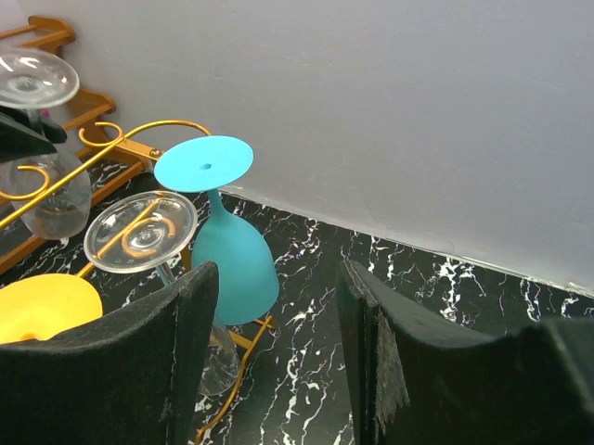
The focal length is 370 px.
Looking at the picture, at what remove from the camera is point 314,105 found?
594 millimetres

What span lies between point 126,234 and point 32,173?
15.9 cm

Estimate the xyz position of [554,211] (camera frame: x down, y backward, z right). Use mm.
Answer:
(-22, -551, 392)

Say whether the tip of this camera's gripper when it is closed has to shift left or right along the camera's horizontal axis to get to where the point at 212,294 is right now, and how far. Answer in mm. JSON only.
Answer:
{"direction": "left", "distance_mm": 26}

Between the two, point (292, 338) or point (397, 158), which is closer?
point (292, 338)

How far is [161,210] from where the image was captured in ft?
0.800

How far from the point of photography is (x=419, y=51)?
485 millimetres

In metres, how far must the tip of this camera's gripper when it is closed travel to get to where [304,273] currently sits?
0.481

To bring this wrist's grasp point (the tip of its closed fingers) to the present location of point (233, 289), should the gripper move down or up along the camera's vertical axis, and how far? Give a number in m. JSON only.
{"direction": "down", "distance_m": 0.041}

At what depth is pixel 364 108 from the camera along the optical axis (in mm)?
564

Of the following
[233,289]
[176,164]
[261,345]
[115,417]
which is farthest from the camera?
[261,345]

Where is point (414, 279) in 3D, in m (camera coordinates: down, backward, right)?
(0.091, -0.616, 0.197)

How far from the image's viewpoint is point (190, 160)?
11.19 inches

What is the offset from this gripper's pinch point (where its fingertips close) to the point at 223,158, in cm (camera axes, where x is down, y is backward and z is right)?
(-7.0, -13.6, -5.0)

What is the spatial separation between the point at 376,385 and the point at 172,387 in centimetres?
5.2

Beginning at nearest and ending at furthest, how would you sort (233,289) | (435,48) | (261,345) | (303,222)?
(233,289) < (435,48) < (261,345) < (303,222)

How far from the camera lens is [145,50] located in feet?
2.144

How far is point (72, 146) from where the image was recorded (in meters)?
0.812

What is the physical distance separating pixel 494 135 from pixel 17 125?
1.824ft

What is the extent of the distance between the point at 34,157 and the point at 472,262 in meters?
0.641

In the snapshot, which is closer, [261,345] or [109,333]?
[109,333]

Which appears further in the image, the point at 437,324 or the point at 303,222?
the point at 303,222

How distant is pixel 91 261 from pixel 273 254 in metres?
0.452

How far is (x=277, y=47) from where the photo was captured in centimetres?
55.8

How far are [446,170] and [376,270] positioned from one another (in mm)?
200

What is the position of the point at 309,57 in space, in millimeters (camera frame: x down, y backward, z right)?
(-254, -546, 18)

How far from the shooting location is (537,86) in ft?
1.497
